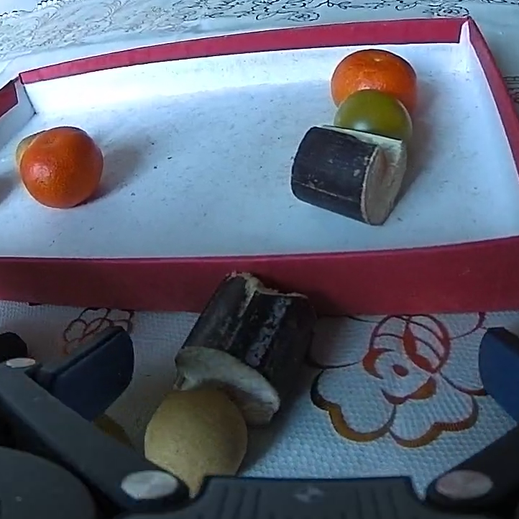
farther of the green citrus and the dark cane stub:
The green citrus.
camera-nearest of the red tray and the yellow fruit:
The yellow fruit.
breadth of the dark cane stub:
44 mm.
